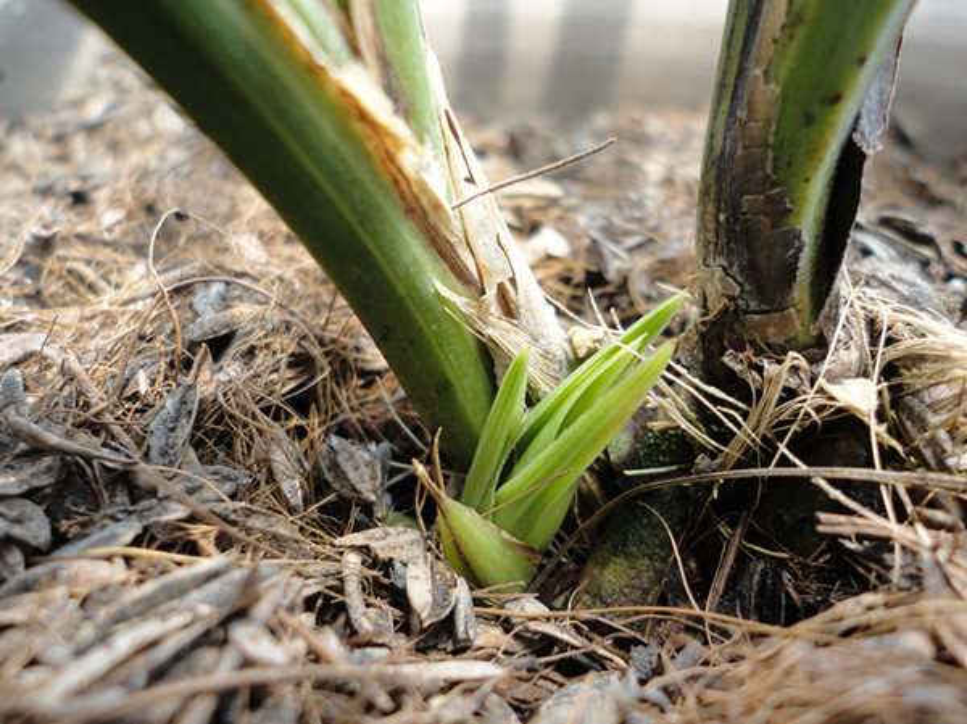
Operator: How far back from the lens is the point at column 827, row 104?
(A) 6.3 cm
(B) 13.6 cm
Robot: (B) 13.6 cm
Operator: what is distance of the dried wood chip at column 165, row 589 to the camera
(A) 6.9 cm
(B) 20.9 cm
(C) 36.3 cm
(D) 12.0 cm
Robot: (D) 12.0 cm
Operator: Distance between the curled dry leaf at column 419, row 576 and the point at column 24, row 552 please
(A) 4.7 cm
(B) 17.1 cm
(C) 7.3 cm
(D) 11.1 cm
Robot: (C) 7.3 cm
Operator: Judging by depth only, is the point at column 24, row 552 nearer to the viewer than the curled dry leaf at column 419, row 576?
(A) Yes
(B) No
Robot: (A) Yes
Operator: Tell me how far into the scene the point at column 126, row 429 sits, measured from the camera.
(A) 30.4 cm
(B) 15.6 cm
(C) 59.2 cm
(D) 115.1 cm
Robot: (B) 15.6 cm
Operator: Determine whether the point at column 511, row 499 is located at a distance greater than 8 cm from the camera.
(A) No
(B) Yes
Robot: (B) Yes
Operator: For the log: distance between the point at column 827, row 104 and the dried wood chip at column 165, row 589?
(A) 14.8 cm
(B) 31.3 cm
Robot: (A) 14.8 cm
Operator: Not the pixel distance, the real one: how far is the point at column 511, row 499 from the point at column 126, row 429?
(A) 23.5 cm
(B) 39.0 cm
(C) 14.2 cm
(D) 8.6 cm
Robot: (D) 8.6 cm
